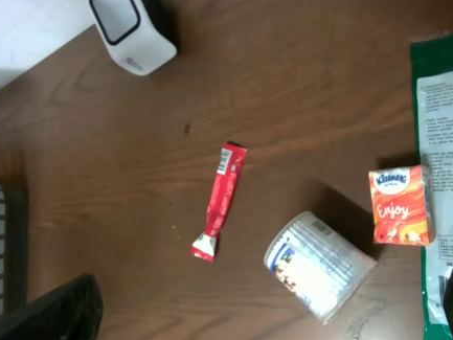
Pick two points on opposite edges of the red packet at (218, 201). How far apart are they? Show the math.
Actual span ~ 15.4 cm
Edge pixels: (201, 257), (236, 145)
Span in pixels = sqrt((236 - 201)**2 + (257 - 145)**2) = 117 px
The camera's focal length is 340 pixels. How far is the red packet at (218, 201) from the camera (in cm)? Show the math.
Depth = focal length * actual span / span in pixels = 340 * 15.4 / 117 = 44.8 cm
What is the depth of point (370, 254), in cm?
36.0
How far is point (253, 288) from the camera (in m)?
0.425
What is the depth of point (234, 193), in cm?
44.9
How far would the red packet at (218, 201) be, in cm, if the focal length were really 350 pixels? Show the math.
Depth = focal length * actual span / span in pixels = 350 * 15.4 / 117 = 46.1 cm
